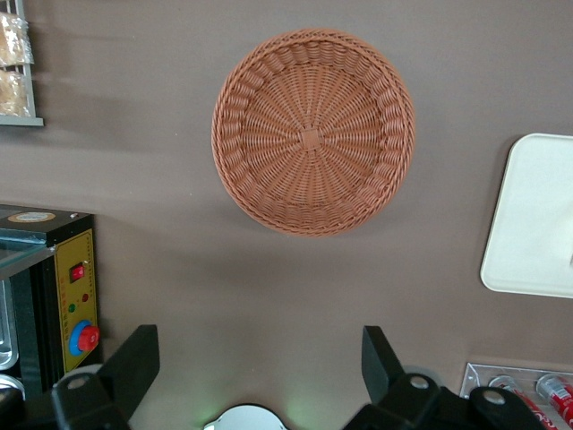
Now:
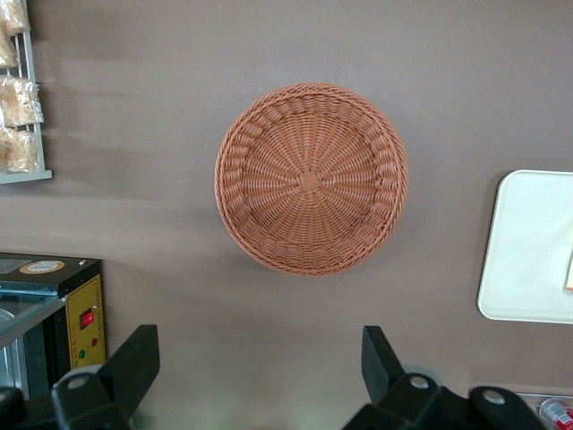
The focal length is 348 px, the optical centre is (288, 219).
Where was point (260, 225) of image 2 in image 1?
[258, 182]
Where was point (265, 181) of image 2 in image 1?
[265, 136]
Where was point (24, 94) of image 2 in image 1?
[12, 31]
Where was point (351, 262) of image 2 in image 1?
[351, 224]
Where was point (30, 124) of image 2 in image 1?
[20, 65]
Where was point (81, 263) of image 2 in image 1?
[72, 216]
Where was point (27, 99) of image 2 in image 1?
[15, 37]
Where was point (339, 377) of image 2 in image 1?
[334, 345]
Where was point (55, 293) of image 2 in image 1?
[42, 241]
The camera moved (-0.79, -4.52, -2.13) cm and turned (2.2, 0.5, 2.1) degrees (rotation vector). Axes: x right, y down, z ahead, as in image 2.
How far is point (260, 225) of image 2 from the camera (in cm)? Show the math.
Same point in image 1: (258, 182)
Lens distortion: small
Without the rotation = (258, 182) rotated by (-2.2, -0.5, -2.1) degrees = (254, 197)
Disparity in y = 197 - 225 = -28 px
Pixels from centre = 197 - 219 = -22 px
Depth = (focal length * move down - pixels from centre * move ahead) / disparity = (348 * (-4.52) - (-22) * (-2.13)) / (-28) = (-1572.96 - 46.86) / (-28) = -1619.82 / (-28) = 57.9 cm
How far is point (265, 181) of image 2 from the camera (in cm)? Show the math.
Same point in image 1: (265, 136)
Lens distortion: small
Without the rotation = (265, 136) rotated by (-2.2, -0.5, -2.1) degrees = (259, 151)
Disparity in y = 151 - 181 = -30 px
Pixels from centre = 151 - 219 = -68 px
Depth = (focal length * move down - pixels from centre * move ahead) / disparity = (348 * (-4.52) - (-68) * (-2.13)) / (-30) = (-1572.96 - 144.84) / (-30) = -1717.8 / (-30) = 57.3 cm
